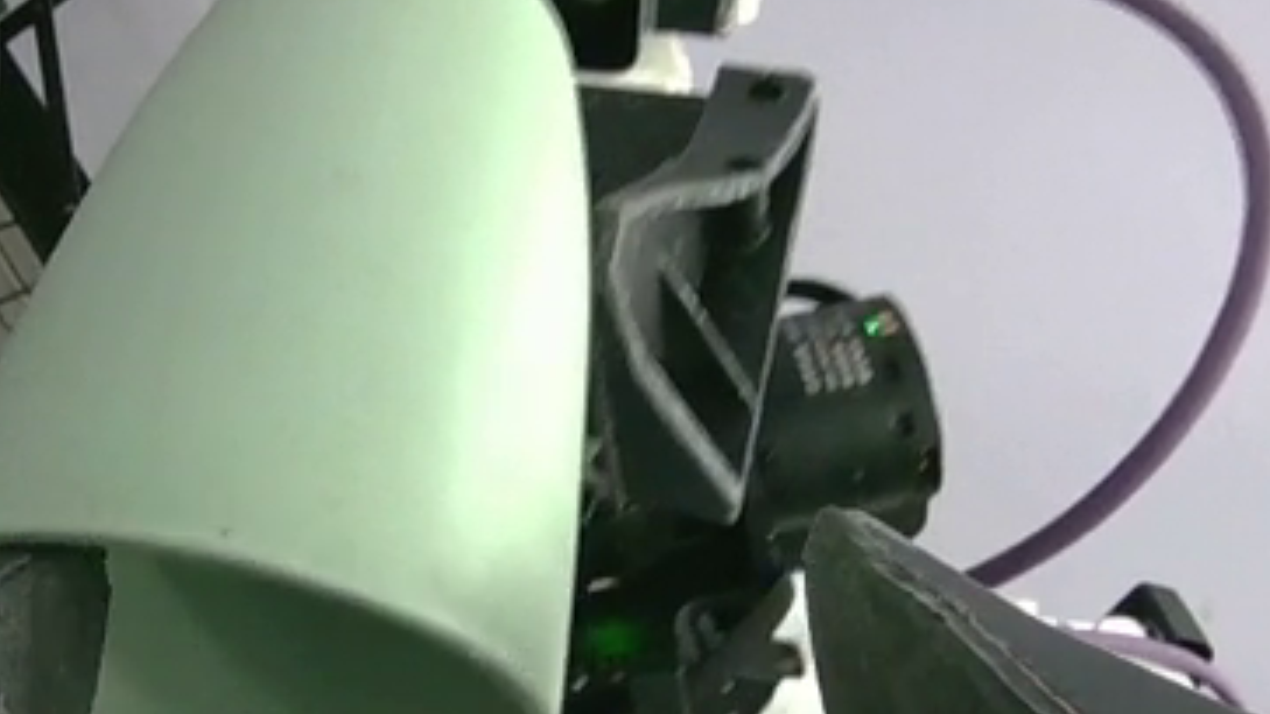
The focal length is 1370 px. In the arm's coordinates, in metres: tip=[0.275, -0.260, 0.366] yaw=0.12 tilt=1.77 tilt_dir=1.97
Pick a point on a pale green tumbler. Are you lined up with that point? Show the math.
Pale green tumbler: at (288, 379)
Spot straight below the gripper: (450, 543)
Offset right in the picture ≈ -0.026 m
Offset up in the picture ≈ 0.001 m
Picture right, in the arm's axes = (cos(yaw), sin(yaw)) = (cos(0.12), sin(0.12)) = (0.993, 0.120)
Picture up, in the arm's axes = (-sin(yaw), cos(yaw)) = (-0.120, 0.993)
Move = offset right · picture right + offset up · picture up = -0.026 · (0.993, 0.120) + 0.001 · (-0.120, 0.993) = (-0.026, -0.002) m
Goal = tip + move = (0.275, -0.260) + (-0.026, -0.002) = (0.249, -0.262) m
Length of the move = √((-0.026)² + (-0.002)²) = 0.026 m
Lined up (within 0.02 m)? 0.026 ≥ 0.02, so no
